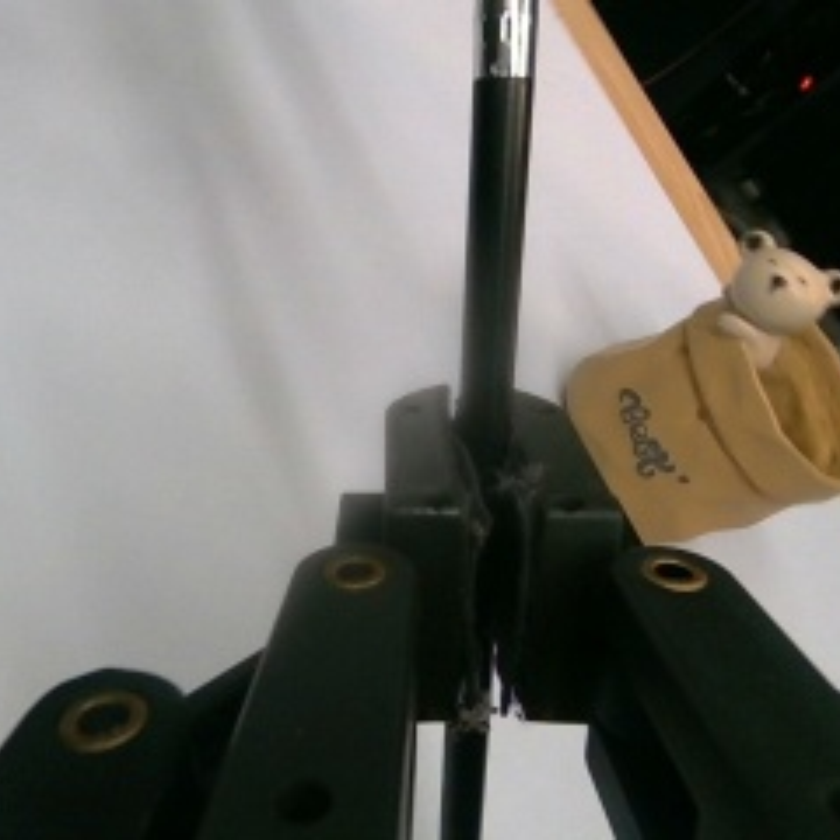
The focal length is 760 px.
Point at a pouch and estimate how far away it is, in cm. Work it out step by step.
Pixel: (722, 428)
Opposite edges: (691, 317), (797, 507)
Span in pixels = √((797 − 691)² + (507 − 317)²) = 218 px
True span ≈ 7.0 cm
Depth = focal length × true span ÷ span in pixels = 760 × 7.0 ÷ 218 = 24.4 cm
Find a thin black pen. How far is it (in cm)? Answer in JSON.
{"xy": [495, 225], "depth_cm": 8.2}
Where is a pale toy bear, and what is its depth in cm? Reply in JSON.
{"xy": [782, 281], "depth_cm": 22.5}
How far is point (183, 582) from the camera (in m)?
0.191
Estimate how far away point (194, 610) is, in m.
0.190
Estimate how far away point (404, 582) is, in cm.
7.2
